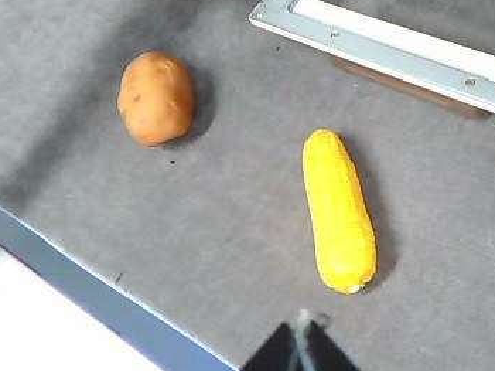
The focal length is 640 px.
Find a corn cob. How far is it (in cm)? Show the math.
Position in the image: (341, 224)
Edges: (311, 214), (364, 206)
Size in pixels = sqrt((364 - 311)**2 + (214 - 206)**2) = 54 px
Real size ~ 3.9 cm
Depth = focal length * real size / size in pixels = 640 * 3.9 / 54 = 46.2 cm
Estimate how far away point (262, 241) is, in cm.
51.4
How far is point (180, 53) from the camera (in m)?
0.625
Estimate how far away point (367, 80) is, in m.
0.545
